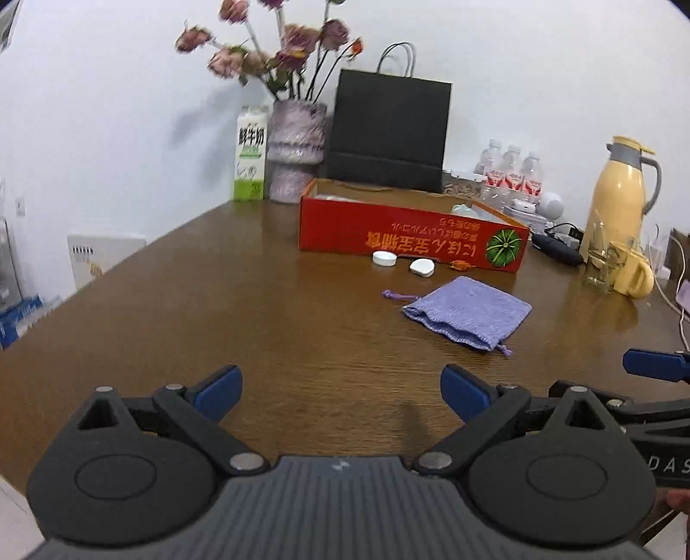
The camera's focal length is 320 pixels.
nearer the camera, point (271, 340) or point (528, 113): Point (271, 340).
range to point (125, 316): 0.233m.
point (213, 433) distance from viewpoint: 0.068m.
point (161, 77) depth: 0.673m.
